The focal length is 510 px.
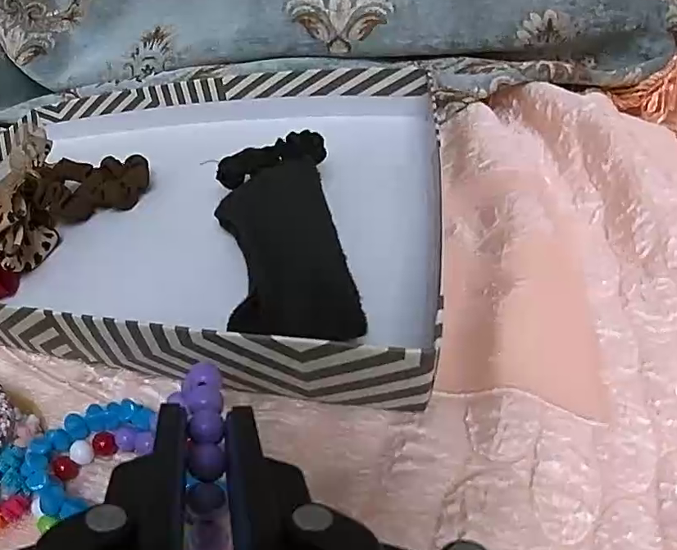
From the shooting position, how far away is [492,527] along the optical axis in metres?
0.14

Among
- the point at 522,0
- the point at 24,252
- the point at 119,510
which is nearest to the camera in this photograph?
the point at 119,510

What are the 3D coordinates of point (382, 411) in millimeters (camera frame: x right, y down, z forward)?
(17, 48, 177)

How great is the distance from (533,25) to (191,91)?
0.27 m

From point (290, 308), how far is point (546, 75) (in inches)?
10.60

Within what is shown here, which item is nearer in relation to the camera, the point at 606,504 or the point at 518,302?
the point at 606,504

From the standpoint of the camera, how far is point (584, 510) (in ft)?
0.45

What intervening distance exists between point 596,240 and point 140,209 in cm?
26.2

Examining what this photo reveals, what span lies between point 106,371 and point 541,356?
17.9 cm

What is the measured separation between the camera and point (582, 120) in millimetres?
276

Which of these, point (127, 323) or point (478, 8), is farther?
point (478, 8)

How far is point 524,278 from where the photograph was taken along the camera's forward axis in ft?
0.67

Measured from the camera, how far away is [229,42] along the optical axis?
37.8 cm

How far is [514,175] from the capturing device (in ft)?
0.83

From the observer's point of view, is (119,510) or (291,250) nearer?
(119,510)

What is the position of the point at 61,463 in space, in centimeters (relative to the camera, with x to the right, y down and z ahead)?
(-9.8, 7.0, 15.4)

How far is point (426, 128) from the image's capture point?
0.31 m

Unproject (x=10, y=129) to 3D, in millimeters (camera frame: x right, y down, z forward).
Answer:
(-263, -126, 338)

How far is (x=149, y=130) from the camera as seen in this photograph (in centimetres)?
36.4

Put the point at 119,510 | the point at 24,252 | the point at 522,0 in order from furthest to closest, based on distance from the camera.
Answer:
the point at 522,0 > the point at 24,252 > the point at 119,510

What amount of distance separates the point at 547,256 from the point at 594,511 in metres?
0.11

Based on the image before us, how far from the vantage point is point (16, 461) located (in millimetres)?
152
